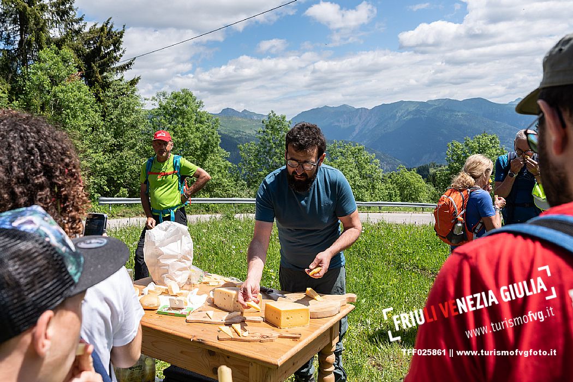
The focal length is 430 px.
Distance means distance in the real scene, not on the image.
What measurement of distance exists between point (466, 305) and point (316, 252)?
2.87 meters

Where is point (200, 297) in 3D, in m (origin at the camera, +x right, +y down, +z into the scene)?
(-0.64, 0.78, 3.19)

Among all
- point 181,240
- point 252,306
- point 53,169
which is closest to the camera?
point 53,169

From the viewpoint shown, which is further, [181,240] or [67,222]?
[181,240]

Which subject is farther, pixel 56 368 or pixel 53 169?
pixel 53 169

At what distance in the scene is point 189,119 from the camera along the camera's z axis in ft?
136

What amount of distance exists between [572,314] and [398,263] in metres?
7.24

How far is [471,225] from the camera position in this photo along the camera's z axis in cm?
438

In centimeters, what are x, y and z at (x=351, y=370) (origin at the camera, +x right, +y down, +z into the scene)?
(64, 178, 428)

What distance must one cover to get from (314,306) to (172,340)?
0.94 meters

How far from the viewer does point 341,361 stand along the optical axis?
386 centimetres

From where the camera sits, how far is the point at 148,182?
6.11 metres

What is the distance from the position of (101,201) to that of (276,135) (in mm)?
37012

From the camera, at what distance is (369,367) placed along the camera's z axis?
431 centimetres

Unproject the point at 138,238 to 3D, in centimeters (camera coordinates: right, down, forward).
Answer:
(-318, 101, 925)

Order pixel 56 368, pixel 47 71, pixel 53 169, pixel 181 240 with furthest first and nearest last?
pixel 47 71 → pixel 181 240 → pixel 53 169 → pixel 56 368

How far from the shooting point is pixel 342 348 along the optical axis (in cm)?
368

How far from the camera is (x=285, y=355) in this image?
2371mm

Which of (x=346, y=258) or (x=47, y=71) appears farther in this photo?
(x=47, y=71)

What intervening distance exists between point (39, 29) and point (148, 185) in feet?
88.0

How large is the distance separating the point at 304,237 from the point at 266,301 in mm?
837

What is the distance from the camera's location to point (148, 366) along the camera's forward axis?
3.10m

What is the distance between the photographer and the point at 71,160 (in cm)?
171
